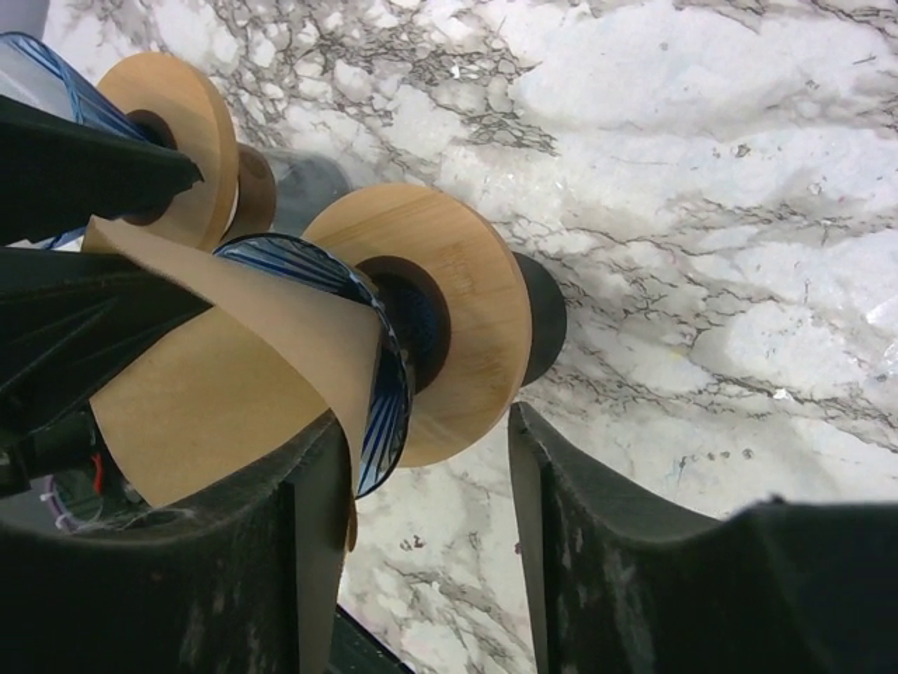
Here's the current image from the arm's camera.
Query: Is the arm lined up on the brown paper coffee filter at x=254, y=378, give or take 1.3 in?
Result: No.
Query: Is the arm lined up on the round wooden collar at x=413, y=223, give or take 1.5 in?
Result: Yes.
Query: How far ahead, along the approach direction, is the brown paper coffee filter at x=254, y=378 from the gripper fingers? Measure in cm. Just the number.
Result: 2.6
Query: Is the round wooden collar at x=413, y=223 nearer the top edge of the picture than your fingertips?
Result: Yes.
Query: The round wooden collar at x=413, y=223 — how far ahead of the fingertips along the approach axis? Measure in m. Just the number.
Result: 0.100
